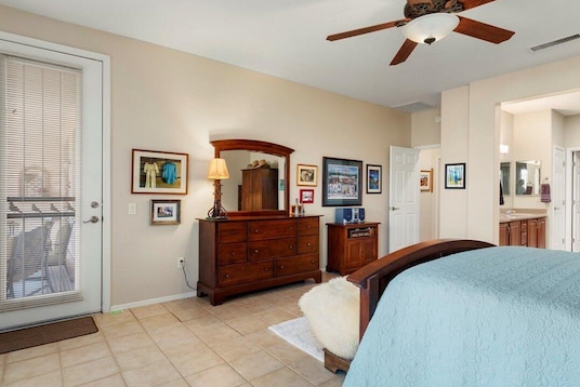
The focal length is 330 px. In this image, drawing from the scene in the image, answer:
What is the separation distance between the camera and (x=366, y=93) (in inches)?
205

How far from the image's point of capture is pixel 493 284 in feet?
4.78

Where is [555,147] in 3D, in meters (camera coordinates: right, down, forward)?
(4.78, -0.82, 5.94)

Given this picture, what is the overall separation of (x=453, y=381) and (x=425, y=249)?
821 mm

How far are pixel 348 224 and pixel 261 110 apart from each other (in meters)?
2.06

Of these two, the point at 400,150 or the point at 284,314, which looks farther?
the point at 400,150

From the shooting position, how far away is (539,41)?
3429mm

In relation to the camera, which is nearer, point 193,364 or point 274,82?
point 193,364

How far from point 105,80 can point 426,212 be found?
6.41 metres

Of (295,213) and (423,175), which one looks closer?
(295,213)

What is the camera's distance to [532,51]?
12.0 ft

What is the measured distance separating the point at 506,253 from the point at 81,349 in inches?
125

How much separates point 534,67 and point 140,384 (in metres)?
5.23

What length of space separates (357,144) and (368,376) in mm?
4387

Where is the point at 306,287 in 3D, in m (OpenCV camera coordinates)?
(0.22, 1.22, 4.26)

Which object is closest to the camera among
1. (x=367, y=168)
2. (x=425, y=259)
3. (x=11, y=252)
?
(x=425, y=259)

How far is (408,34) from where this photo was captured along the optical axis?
8.08 ft

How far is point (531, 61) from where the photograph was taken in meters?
3.92

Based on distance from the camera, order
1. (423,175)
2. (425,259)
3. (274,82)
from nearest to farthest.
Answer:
(425,259) → (274,82) → (423,175)

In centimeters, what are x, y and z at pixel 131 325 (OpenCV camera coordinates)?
(-144, 120, 299)

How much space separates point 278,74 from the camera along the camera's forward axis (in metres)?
4.41

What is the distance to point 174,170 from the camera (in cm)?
370

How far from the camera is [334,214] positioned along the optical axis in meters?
5.22
